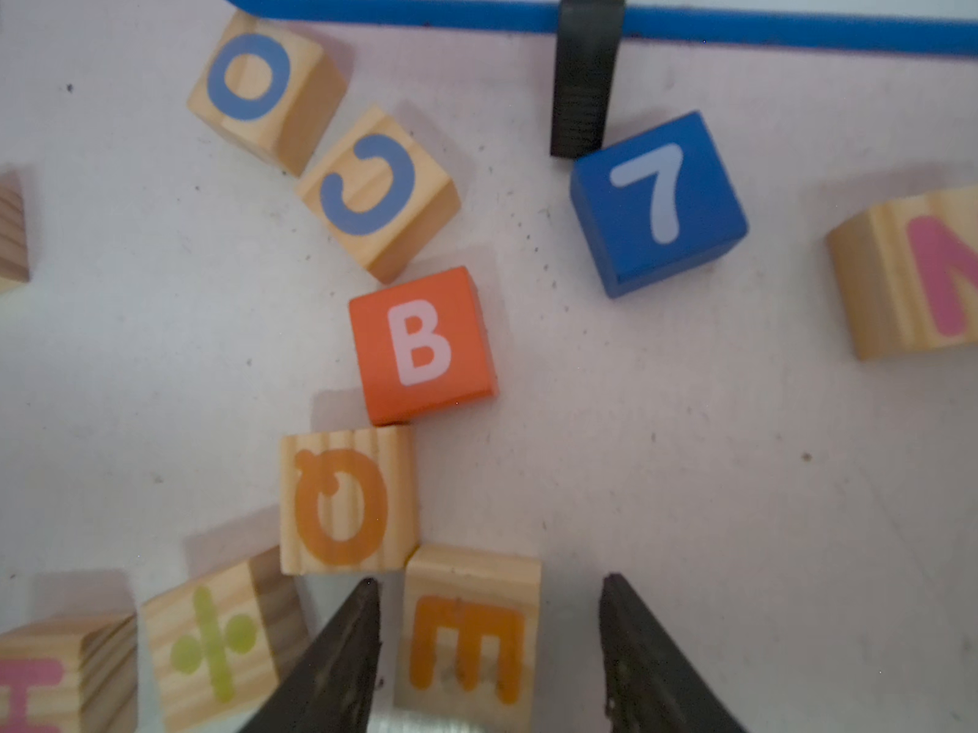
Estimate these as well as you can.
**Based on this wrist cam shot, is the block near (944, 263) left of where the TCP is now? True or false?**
False

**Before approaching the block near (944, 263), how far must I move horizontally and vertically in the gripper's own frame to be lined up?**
Right: 93 millimetres; up: 67 millimetres

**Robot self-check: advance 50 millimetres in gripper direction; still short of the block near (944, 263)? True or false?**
False

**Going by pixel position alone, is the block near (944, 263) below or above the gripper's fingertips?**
Above

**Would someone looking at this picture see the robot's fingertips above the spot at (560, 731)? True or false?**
True

